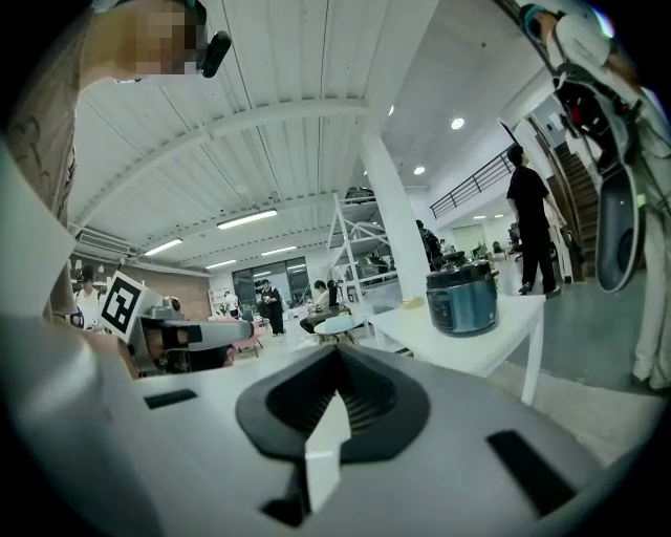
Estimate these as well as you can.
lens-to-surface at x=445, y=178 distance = 591 centimeters
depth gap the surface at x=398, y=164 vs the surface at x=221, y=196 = 362 centimeters
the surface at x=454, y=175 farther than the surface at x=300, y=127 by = 386 centimeters
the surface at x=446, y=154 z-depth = 512 centimeters
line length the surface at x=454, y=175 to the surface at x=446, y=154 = 99 centimeters
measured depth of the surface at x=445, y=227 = 658 centimeters
